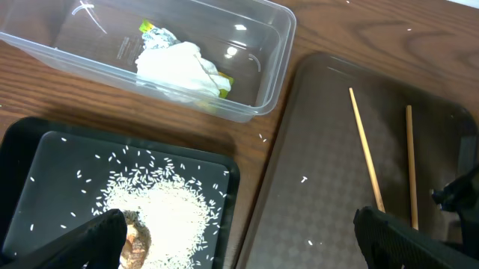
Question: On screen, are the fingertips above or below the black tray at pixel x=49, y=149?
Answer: below

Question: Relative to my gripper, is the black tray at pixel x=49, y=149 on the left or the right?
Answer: left

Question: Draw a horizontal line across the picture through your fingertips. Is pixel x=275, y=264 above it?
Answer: no

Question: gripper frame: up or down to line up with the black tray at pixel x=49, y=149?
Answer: down

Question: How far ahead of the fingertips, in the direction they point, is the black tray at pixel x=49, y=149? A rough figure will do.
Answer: 8 inches

